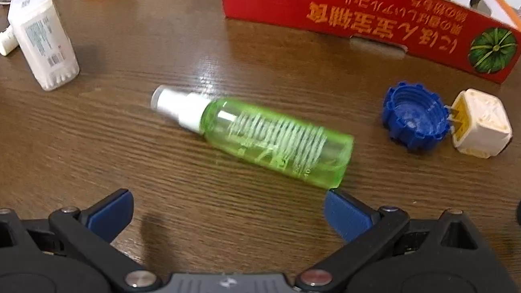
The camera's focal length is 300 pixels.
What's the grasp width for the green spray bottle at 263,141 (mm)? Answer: 33
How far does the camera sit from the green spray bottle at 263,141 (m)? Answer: 0.167
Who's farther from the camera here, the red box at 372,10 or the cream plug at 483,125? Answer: red box
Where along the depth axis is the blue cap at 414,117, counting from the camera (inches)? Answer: 7.5
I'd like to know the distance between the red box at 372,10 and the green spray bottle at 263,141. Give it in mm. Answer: 173
